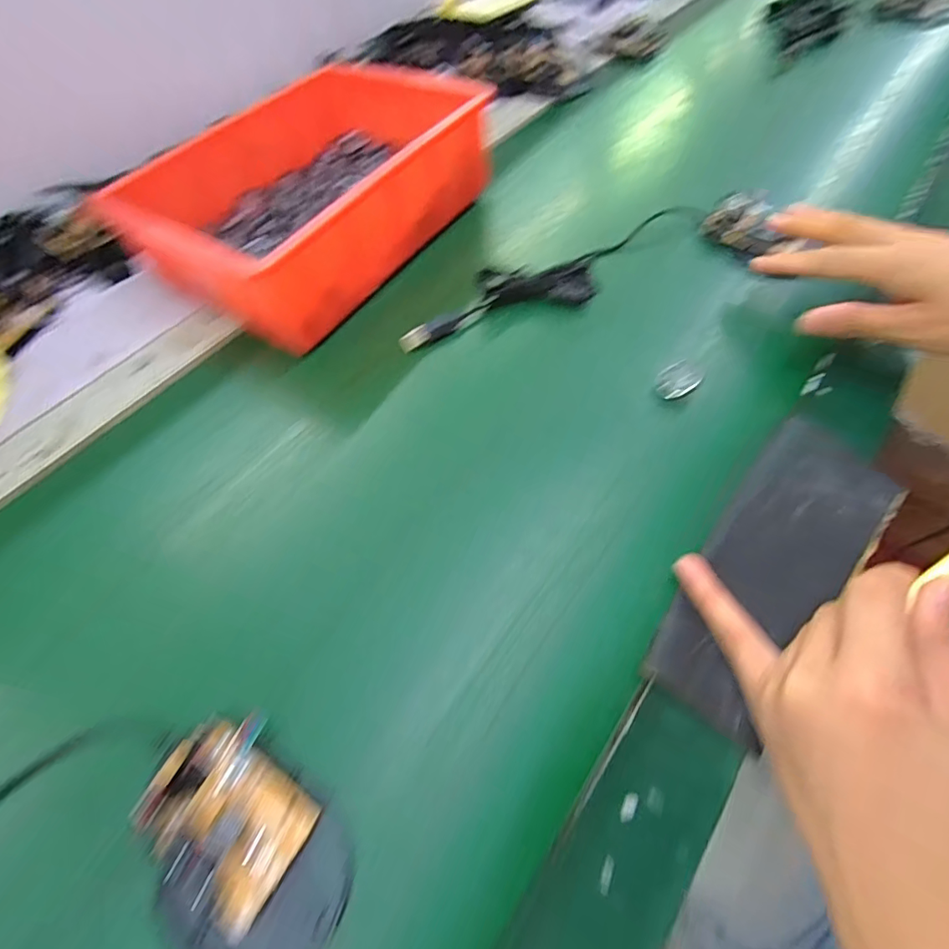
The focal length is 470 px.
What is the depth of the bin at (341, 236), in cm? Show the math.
Endpoints: (214, 309), (466, 79)
Physical span ~ 30.7 cm
Apparent span = sqrt((466 - 214)**2 + (309 - 79)**2) = 341 px
Depth = focal length * physical span / apparent span = 470 * 30.7 / 341 = 42.3 cm
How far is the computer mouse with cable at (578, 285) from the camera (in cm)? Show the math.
Endpoints: (401, 350), (798, 239)
Physical span ~ 35.0 cm
Apparent span = sqrt((798 - 401)**2 + (350 - 239)**2) = 412 px
Depth = focal length * physical span / apparent span = 470 * 35.0 / 412 = 39.9 cm
